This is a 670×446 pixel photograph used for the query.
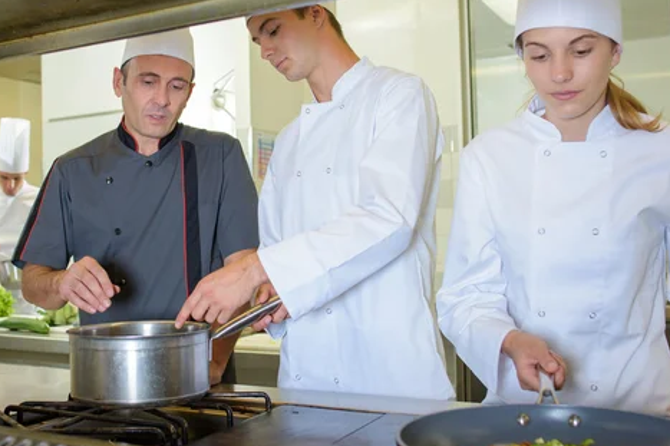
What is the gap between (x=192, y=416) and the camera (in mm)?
1094

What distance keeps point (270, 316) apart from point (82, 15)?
64 cm

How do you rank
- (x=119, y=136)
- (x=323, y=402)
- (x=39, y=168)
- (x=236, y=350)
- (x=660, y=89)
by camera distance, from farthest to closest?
(x=39, y=168), (x=660, y=89), (x=236, y=350), (x=119, y=136), (x=323, y=402)

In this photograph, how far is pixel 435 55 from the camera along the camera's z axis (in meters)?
3.48

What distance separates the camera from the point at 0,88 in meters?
6.81

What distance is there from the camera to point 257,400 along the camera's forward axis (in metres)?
1.19

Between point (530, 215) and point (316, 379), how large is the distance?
0.56m

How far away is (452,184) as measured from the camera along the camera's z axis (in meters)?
3.54

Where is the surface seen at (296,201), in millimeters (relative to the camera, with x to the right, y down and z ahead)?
(-87, -48, 1664)

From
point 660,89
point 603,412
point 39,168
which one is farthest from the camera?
point 39,168

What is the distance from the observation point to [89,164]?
1.86 metres

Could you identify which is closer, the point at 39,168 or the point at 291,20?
the point at 291,20

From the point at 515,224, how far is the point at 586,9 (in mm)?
406

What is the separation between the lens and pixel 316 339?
160 cm

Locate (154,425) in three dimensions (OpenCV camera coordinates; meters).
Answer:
(-0.23, 0.26, 0.94)

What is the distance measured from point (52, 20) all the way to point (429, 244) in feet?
3.01

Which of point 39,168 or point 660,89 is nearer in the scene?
point 660,89

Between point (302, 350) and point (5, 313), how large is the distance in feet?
7.84

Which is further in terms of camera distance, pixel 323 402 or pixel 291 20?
pixel 291 20

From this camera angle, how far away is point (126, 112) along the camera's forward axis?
185 centimetres

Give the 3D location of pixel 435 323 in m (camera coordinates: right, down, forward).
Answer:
(0.22, 0.22, 1.66)

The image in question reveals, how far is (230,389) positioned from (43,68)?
3.61m

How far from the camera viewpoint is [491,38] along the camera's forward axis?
140 inches
